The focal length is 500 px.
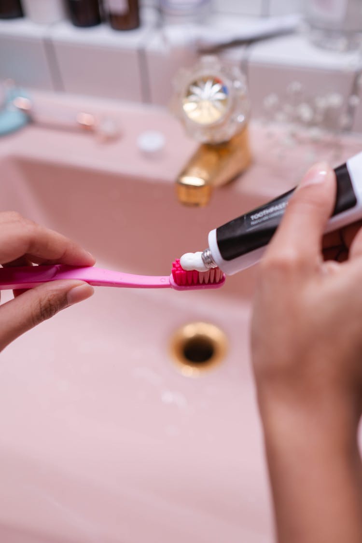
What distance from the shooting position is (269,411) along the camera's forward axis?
247 mm

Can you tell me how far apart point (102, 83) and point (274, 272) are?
0.53m

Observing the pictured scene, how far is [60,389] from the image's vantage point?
55 cm

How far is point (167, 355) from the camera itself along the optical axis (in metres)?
0.62

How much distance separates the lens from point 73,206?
62 cm

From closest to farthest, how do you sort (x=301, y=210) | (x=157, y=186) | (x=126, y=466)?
1. (x=301, y=210)
2. (x=126, y=466)
3. (x=157, y=186)

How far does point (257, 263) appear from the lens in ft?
1.09

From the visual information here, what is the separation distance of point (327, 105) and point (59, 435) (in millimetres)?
465

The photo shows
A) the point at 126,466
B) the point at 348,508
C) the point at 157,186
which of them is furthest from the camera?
the point at 157,186

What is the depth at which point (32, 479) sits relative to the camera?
414 millimetres

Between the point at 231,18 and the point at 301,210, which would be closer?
the point at 301,210

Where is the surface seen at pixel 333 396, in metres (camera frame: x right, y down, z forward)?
(0.07, 0.06, 0.23)

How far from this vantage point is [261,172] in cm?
57

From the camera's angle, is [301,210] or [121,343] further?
[121,343]

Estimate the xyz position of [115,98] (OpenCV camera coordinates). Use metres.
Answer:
(-0.09, -0.24, 0.69)

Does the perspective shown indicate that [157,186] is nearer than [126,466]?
No

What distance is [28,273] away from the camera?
15.1 inches

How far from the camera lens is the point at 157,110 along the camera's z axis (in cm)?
68

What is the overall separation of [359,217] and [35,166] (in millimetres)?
449

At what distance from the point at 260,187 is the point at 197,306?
0.18 meters

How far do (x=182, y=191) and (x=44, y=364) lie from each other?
256mm

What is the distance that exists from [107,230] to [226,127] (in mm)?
200

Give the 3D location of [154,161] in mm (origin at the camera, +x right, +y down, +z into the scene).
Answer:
(-32, -131, 594)
